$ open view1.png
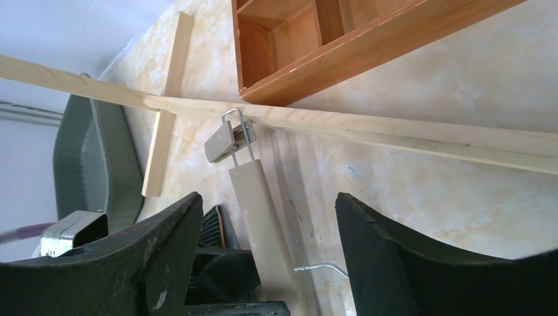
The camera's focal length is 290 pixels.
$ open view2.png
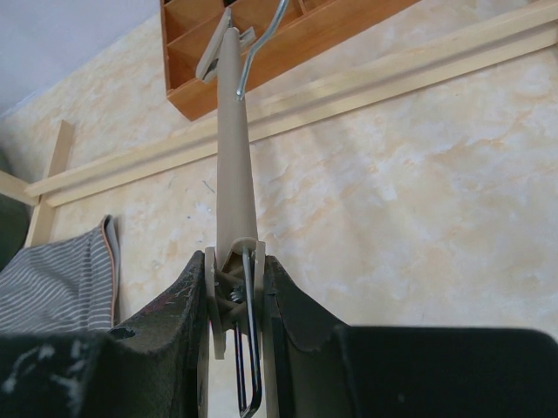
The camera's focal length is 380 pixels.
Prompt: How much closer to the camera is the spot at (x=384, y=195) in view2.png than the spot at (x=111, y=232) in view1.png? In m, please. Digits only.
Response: 0.118

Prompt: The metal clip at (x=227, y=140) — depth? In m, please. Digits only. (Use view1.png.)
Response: 0.235

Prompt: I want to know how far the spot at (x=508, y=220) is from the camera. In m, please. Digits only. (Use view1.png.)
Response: 0.163

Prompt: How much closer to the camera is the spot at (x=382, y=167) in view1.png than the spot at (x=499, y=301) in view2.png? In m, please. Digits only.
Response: 0.044

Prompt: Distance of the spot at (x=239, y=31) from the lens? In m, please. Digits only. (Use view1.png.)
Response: 0.267

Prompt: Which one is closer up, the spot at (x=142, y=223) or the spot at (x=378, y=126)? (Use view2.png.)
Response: spot at (x=378, y=126)

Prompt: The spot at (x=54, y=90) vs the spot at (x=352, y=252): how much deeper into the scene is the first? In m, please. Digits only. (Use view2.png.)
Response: 0.334

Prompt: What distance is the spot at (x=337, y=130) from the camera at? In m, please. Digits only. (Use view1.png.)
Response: 0.191

